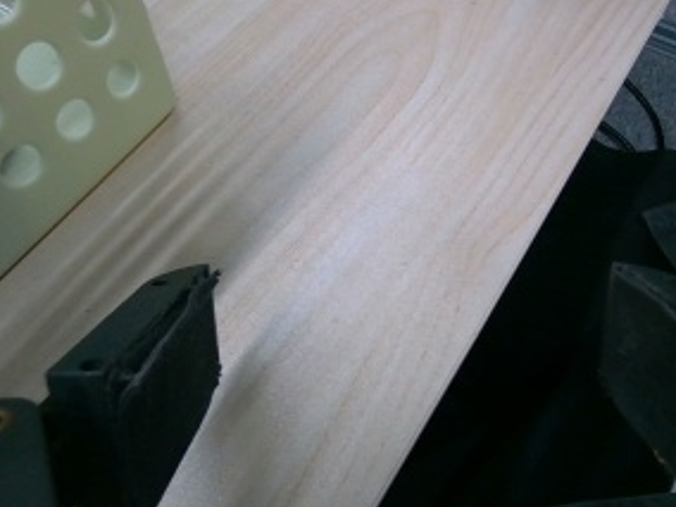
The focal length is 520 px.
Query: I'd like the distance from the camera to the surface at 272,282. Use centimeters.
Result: 12.3
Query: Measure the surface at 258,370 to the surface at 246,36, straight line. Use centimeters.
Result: 10.4
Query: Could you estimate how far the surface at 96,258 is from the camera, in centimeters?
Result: 12.7
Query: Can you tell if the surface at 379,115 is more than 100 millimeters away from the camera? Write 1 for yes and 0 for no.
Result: 1
